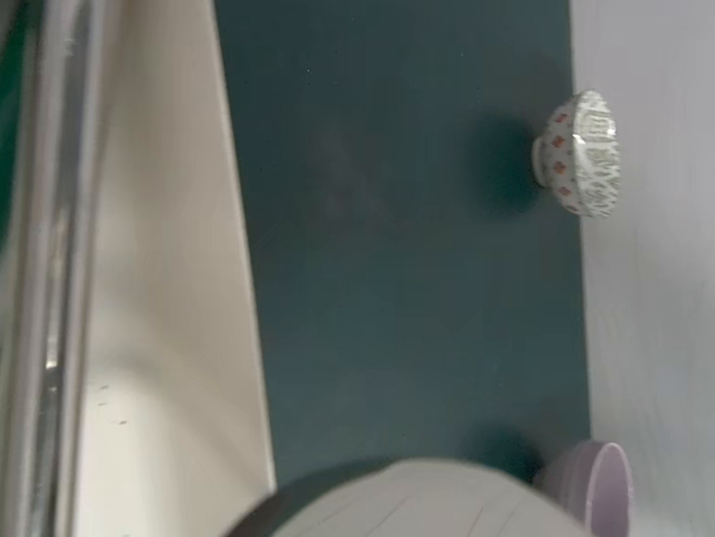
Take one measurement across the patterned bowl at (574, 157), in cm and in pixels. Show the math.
Physical size ≈ 10.1 cm
Edge pixels: (575, 95), (575, 214)
Size in pixels = 214 - 95 = 119 px
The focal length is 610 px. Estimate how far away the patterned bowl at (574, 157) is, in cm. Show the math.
Depth = focal length * physical size / size in pixels = 610 * 10.1 / 119 = 51.8 cm
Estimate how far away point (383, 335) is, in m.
0.41
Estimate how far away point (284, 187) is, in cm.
34.5
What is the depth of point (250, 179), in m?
0.33
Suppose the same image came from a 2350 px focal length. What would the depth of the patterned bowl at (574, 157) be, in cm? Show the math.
Depth = focal length * physical size / size in pixels = 2350 * 10.1 / 119 = 199.5 cm
